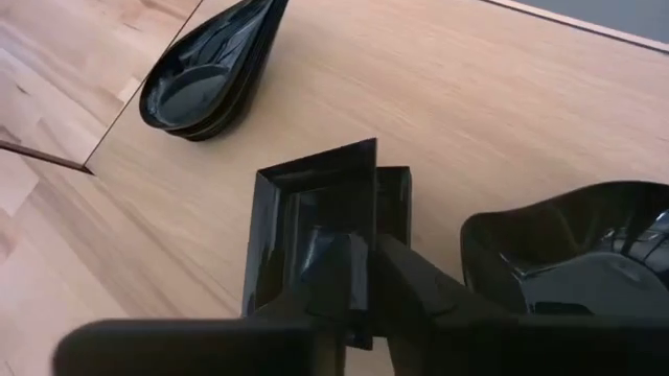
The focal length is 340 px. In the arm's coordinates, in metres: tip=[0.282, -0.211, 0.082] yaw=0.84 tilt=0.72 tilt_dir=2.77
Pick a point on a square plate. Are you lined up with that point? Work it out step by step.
Square plate: at (315, 224)
Spot straight below the gripper: (387, 262)
Error right in the image ≈ -0.022 m
Error up in the image ≈ 0.011 m
Image right, in the arm's axes = (cos(yaw), sin(yaw)) = (cos(0.84), sin(0.84)) = (0.667, 0.745)
Image up, in the arm's axes = (-sin(yaw), cos(yaw)) = (-0.745, 0.667)
Move = error right · image right + error up · image up = -0.022 · (0.667, 0.745) + 0.011 · (-0.745, 0.667) = (-0.023, -0.009) m
New position = tip + move = (0.282, -0.211) + (-0.023, -0.009) = (0.259, -0.220) m
Length of the move = √((-0.023)² + (-0.009)²) = 0.025 m
Lined up (within 0.02 m)? 0.025 ≥ 0.02, so no
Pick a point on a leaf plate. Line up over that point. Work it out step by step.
Leaf plate: at (564, 251)
Spot straight below the gripper: (387, 262)
Error right in the image ≈ 0.061 m
Error up in the image ≈ -0.002 m
Image right, in the arm's axes = (cos(yaw), sin(yaw)) = (cos(0.84), sin(0.84)) = (0.667, 0.745)
Image up, in the arm's axes = (-sin(yaw), cos(yaw)) = (-0.745, 0.667)
Move = error right · image right + error up · image up = 0.061 · (0.667, 0.745) + (-0.002) · (-0.745, 0.667) = (0.042, 0.044) m
New position = tip + move = (0.282, -0.211) + (0.042, 0.044) = (0.324, -0.167) m
Length of the move = √(0.042² + 0.044²) = 0.061 m
Already lined up (within 0.02 m)? 0.061 ≥ 0.02, so no
